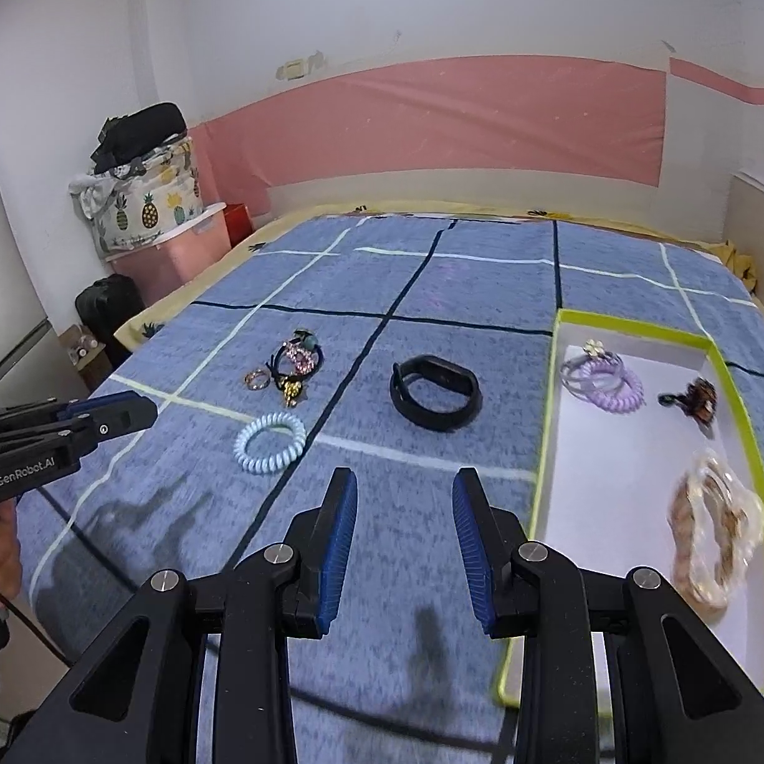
[request] Before I do anything, I need to know how wide the black wristband at [427, 366] is.
a) 3 centimeters
b) 14 centimeters
c) 28 centimeters
d) 7 centimeters
[reply] d
[request] Depth reading at the pink storage box?
a) 124 centimeters
b) 244 centimeters
c) 951 centimeters
d) 482 centimeters
[reply] a
